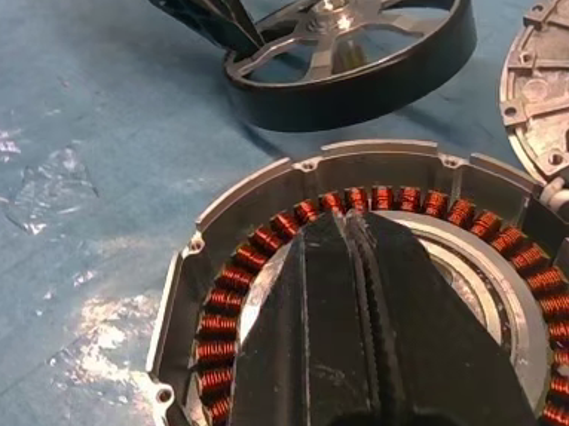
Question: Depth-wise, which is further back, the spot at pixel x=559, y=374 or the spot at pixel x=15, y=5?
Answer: The spot at pixel x=15, y=5.

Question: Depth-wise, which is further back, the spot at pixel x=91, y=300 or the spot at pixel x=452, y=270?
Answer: The spot at pixel x=91, y=300.

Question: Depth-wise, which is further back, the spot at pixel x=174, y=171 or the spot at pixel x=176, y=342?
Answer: The spot at pixel x=174, y=171.

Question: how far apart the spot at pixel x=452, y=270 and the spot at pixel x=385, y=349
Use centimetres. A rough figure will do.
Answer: ~7 cm.

